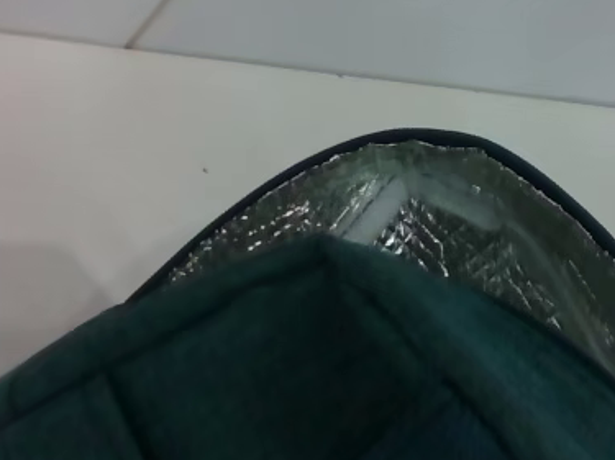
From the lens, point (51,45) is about 45.8 centimeters away.
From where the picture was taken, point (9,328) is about 37.3 centimeters away.
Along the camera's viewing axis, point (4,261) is 38.6 centimeters out.
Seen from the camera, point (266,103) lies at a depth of 52.8 centimeters.
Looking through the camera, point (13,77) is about 43.5 centimeters away.
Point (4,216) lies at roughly 39.6 centimeters from the camera.
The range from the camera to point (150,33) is 48.0 centimeters.
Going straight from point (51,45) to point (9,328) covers 14.6 centimeters.
